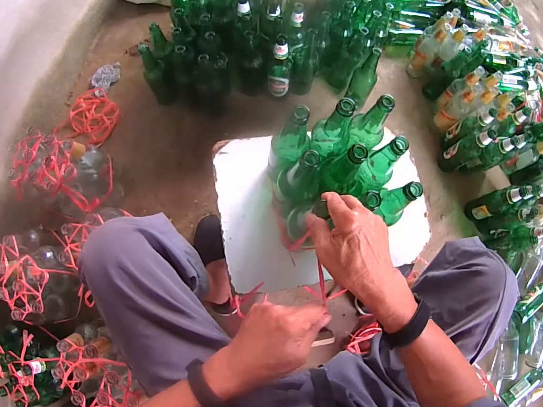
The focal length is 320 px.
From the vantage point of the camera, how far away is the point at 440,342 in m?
0.305

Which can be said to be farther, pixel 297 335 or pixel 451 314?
pixel 451 314

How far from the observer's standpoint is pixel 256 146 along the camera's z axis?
697mm

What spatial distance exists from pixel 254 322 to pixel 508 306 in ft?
1.181

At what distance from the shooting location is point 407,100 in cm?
98.3

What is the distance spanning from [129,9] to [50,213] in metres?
0.819

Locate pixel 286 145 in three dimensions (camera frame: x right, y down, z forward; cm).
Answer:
(2.4, -9.6, 52.5)

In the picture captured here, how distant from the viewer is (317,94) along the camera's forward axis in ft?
3.152

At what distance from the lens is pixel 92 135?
888mm

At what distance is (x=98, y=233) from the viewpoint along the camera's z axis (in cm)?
37.0

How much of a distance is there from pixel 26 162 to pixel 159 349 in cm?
57.9

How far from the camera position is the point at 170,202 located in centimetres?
86.3

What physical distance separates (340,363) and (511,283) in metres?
0.293

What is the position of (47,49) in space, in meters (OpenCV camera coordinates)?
(-0.694, -0.482, 0.738)

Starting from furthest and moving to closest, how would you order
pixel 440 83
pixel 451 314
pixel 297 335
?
pixel 440 83 → pixel 451 314 → pixel 297 335

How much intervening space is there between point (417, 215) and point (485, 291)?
0.338 metres

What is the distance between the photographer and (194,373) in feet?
1.066

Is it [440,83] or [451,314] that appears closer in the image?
[451,314]

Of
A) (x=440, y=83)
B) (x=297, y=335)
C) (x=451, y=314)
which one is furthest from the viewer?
(x=440, y=83)

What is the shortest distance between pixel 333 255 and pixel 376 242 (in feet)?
0.167

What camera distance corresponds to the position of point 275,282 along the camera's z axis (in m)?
0.639

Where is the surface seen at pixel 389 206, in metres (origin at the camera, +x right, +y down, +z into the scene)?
(0.188, 0.003, 0.491)
